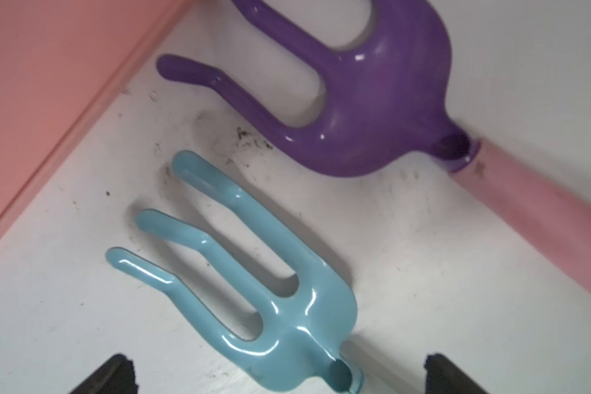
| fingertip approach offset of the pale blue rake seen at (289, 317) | 4 centimeters. |
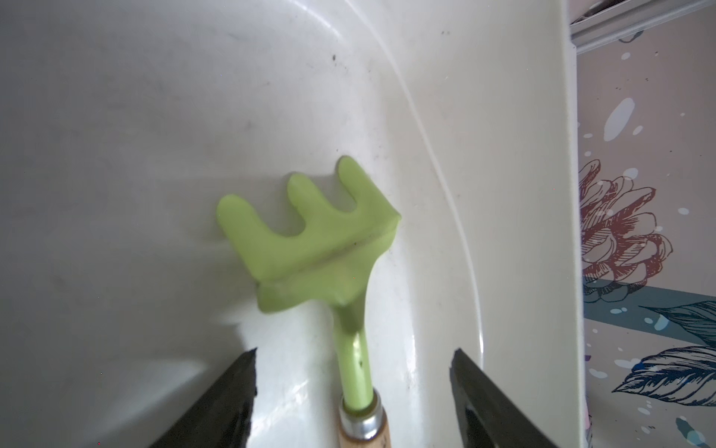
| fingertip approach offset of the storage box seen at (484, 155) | 5 centimeters. |
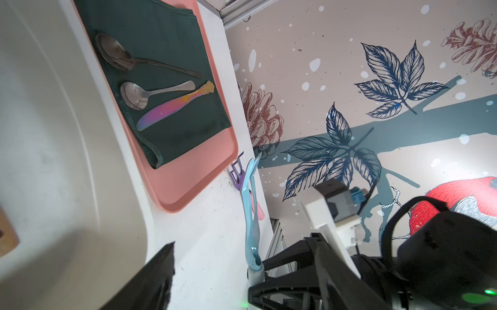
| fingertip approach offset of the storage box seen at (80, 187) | 7 centimeters. |
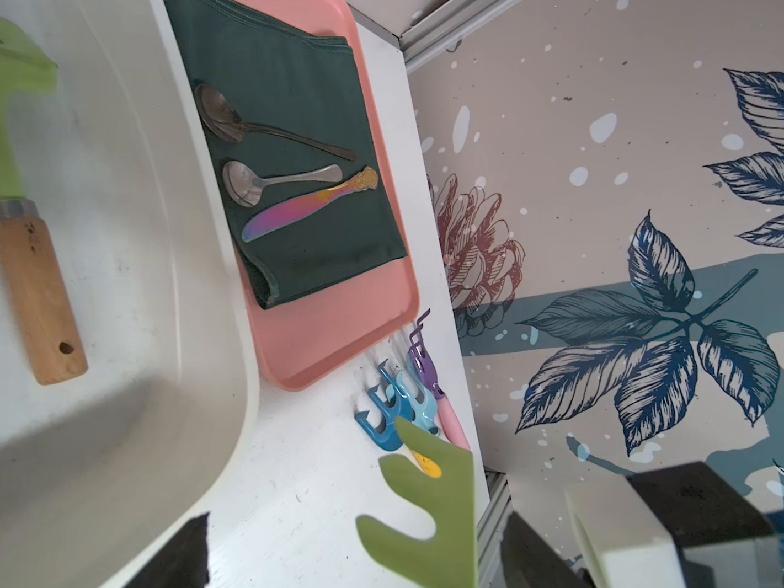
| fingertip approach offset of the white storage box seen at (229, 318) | 13 centimeters. |
